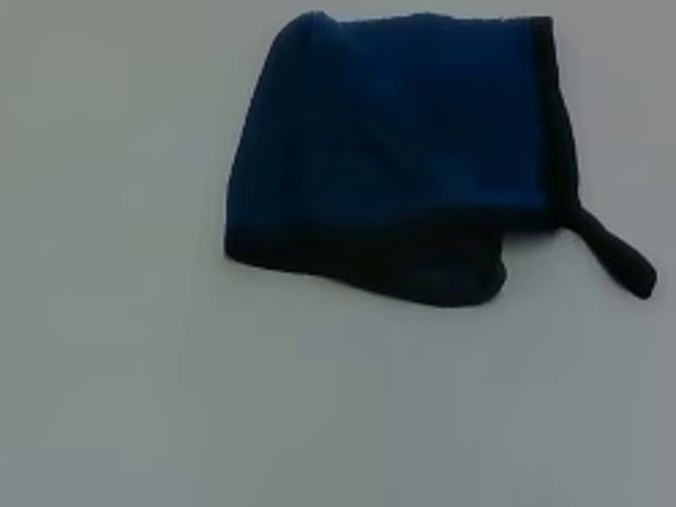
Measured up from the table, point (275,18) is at 0.0 cm.
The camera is 46.2 cm above the table.
